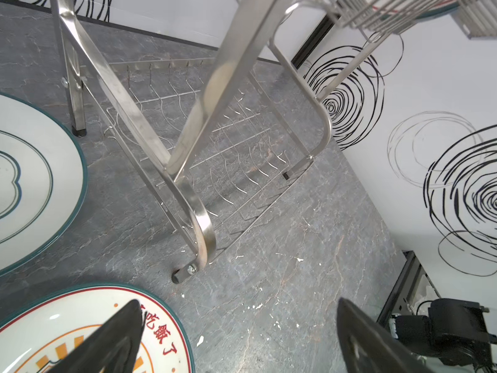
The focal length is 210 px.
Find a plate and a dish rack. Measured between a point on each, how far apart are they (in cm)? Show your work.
Plate: pixel (16, 171), depth ~ 22.7 cm
Dish rack: pixel (179, 140), depth ~ 12.9 cm
Difference across the image ~ 20.7 cm
Depth difference = 22.7 - 12.9 = 9.8 cm
Distance = sqrt(difference across the image**2 + depth difference**2) = sqrt(20.7**2 + 9.8**2) = 22.9 cm
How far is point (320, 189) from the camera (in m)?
0.535
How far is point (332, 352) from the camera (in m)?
0.352
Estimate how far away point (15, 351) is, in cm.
18.2
